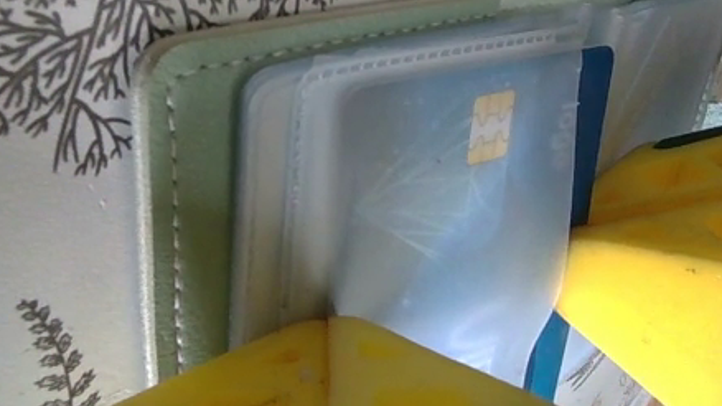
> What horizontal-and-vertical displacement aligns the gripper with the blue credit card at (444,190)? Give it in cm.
Right 1.7 cm, up 2.0 cm.
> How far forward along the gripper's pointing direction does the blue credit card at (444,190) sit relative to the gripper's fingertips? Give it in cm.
Approx. 1.3 cm.
